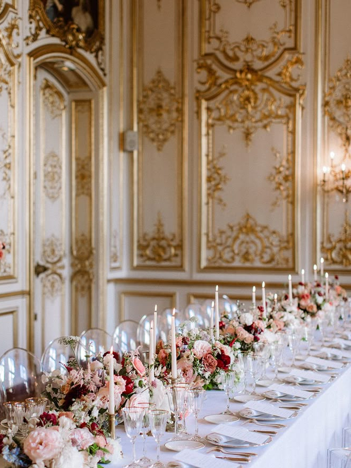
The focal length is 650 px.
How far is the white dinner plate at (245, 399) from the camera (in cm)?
302.0
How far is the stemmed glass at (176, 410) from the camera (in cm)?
231.1
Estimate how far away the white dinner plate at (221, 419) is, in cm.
268.6
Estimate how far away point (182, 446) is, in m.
2.311
